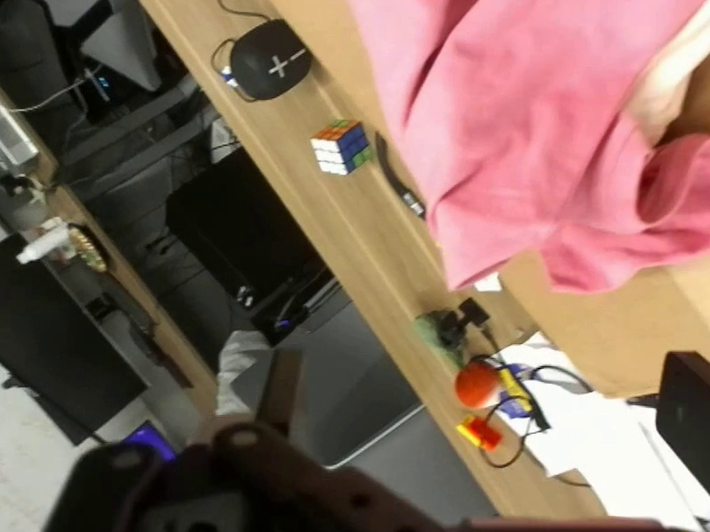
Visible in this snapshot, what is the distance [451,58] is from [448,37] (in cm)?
1.4

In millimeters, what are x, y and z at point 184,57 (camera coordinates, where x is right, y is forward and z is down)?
(-323, 1262, -395)

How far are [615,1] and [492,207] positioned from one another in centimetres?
10.0

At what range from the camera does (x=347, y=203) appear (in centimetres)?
116.5

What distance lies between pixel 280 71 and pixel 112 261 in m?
1.985

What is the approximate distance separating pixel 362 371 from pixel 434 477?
0.367m

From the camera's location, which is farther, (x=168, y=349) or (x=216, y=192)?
(x=168, y=349)

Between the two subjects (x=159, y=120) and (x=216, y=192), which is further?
(x=159, y=120)

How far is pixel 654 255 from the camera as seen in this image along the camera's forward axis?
0.365m

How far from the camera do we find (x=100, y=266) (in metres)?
2.693

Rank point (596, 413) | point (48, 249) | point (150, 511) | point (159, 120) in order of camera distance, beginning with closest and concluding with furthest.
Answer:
point (150, 511) < point (596, 413) < point (48, 249) < point (159, 120)

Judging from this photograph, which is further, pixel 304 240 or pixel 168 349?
pixel 168 349

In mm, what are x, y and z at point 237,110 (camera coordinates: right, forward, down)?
(-219, 1244, -291)

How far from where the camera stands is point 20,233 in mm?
2873

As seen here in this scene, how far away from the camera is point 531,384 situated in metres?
1.075

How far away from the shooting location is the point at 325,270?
266.5 cm

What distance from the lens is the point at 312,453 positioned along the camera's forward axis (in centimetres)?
152.2

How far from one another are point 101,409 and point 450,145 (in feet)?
9.422

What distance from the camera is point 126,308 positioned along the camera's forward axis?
115.02 inches

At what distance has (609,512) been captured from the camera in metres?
1.090

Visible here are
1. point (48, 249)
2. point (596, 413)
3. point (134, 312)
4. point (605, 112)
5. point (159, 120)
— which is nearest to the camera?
point (605, 112)

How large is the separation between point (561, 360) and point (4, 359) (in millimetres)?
2352

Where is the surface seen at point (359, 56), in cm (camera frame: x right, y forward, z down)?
(0.3, 48.7, -15.3)
